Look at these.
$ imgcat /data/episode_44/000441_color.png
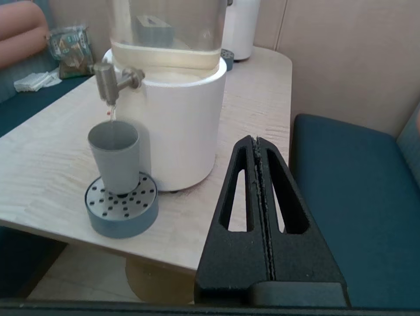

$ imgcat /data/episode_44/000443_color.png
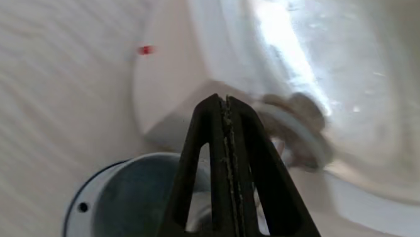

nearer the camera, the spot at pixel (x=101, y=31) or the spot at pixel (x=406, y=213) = the spot at pixel (x=406, y=213)
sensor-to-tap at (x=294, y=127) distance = 142 millimetres
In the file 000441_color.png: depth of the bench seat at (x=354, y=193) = 1071 millimetres
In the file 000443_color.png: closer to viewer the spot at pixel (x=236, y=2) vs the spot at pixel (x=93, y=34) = the spot at pixel (x=236, y=2)
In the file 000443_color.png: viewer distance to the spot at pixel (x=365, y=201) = 157 millimetres
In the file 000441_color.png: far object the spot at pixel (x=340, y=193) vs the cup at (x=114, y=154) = the spot at pixel (x=340, y=193)
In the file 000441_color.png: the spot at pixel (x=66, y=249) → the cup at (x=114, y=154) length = 1048 millimetres
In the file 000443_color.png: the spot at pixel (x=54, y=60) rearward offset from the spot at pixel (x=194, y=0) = 215 millimetres
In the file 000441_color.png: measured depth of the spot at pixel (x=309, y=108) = 1499 millimetres
